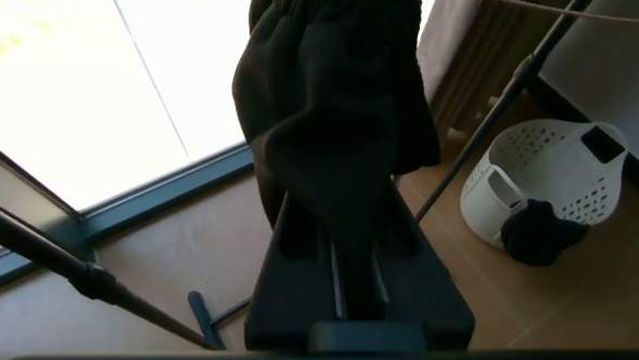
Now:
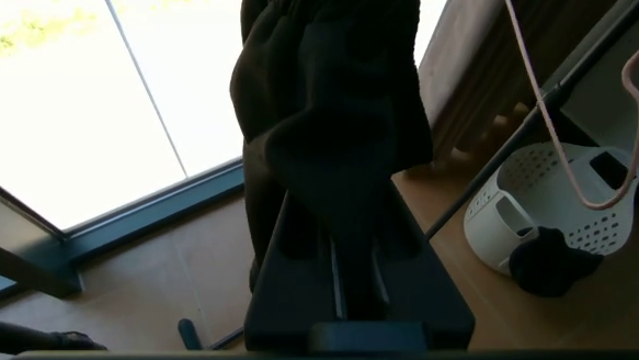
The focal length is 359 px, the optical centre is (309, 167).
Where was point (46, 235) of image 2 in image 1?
[64, 214]
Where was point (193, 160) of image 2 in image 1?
[196, 145]
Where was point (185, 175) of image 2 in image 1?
[189, 159]
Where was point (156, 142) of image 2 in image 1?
[163, 125]
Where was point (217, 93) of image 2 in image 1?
[220, 77]
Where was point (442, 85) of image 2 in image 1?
[436, 64]
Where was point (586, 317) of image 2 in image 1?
[578, 288]
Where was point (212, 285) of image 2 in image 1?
[218, 260]
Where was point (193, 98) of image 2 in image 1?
[197, 82]
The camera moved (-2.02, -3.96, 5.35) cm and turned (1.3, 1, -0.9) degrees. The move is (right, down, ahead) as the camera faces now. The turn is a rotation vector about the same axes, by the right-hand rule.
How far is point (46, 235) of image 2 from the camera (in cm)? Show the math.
Same point in image 1: (64, 214)
Lens distortion: small
Without the rotation = (64, 214) rotated by (-1.3, -1, 0.9) degrees = (53, 219)
Parallax in y = 219 - 235 = -16 px
Pixels from centre = 219 - 167 = 52 px
Depth = (focal length * move down - pixels from centre * move ahead) / parallax = (359 * (-3.96) - 52 * 5.35) / (-16) = (-1421.64 - 278.2) / (-16) = -1699.84 / (-16) = 106.2 cm
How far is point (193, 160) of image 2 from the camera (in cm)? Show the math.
Same point in image 1: (196, 145)
Lens distortion: small
Without the rotation = (196, 145) rotated by (-1.3, -1, 0.9) degrees = (190, 151)
Parallax in y = 151 - 160 = -9 px, too small to triangulate
Depth by eye: about 125.5 cm
